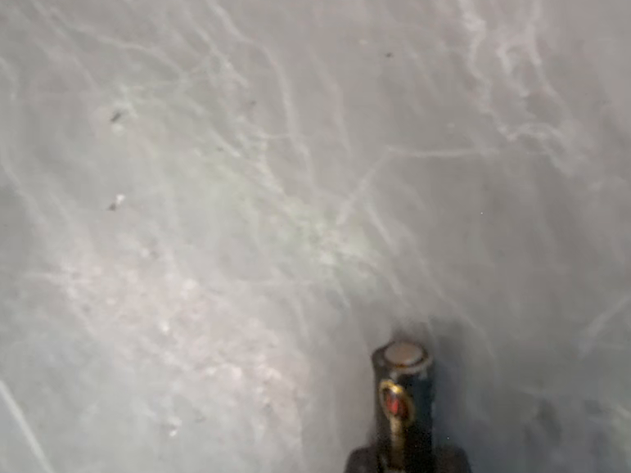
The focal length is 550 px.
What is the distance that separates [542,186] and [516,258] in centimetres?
1.2

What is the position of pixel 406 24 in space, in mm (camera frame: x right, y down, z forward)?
(15, -33, 86)

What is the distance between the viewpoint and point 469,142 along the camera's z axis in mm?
88

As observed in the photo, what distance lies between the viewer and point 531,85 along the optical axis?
0.273 ft

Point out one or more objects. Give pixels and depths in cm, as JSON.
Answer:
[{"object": "black battery", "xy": [403, 443], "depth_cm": 9.3}]

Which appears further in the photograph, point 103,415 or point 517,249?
point 103,415

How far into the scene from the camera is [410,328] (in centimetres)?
9.7

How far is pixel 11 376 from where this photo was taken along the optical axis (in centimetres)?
11.8

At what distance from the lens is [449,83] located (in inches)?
3.41

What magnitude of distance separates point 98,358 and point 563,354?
0.273 ft

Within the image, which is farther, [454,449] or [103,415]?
[103,415]

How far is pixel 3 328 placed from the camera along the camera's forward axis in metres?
0.116

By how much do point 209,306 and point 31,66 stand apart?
0.049 m

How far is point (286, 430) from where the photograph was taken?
10.7 centimetres

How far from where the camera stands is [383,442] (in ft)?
0.311

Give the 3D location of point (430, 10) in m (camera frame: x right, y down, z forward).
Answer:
(0.019, -0.035, 0.085)

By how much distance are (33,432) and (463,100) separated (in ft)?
0.321
